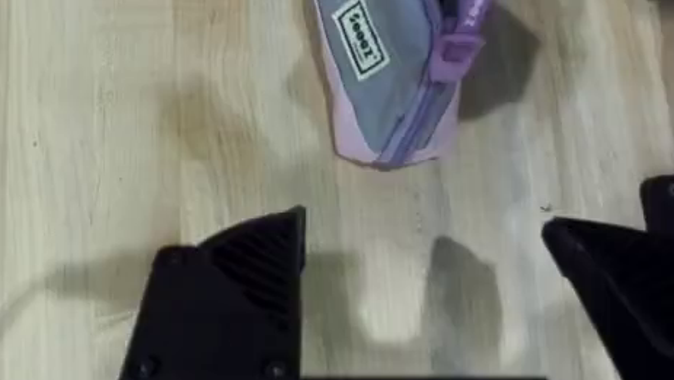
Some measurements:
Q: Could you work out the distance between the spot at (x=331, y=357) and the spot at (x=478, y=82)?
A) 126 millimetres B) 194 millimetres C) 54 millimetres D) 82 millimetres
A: B
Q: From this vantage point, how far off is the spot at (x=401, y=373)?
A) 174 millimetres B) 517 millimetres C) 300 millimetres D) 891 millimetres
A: C
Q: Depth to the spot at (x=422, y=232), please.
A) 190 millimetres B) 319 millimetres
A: B
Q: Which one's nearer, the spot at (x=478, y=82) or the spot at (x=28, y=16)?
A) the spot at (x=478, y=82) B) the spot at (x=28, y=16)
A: B
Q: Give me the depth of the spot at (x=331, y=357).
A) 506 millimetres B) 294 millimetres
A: B
